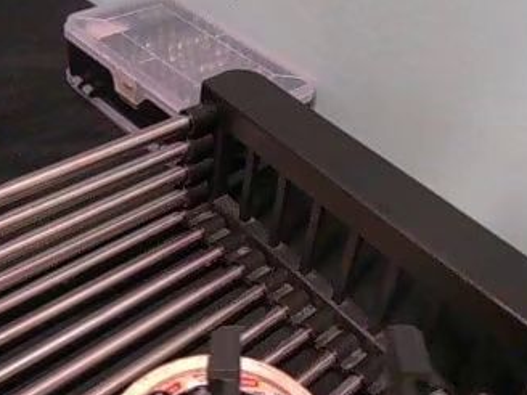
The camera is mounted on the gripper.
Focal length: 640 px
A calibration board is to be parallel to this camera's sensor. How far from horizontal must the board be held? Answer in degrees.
49
